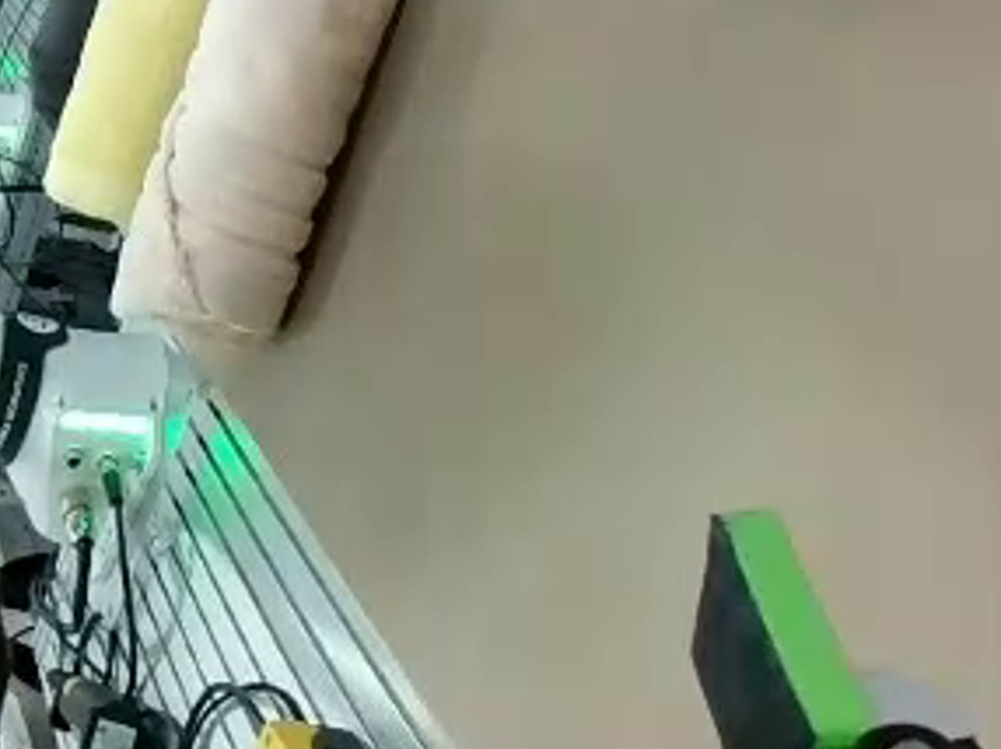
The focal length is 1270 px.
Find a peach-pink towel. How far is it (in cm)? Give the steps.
Position in the image: (267, 75)
Endpoints: (187, 75), (348, 133)
Size in pixels = √((348 - 187)² + (133 - 75)²) = 171 px
Physical size ≈ 7.0 cm
Depth = focal length · physical size / size in pixels = 1270 · 7.0 / 171 = 52.0 cm
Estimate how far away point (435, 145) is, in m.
0.458
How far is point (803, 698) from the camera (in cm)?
11.0
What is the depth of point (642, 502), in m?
0.312
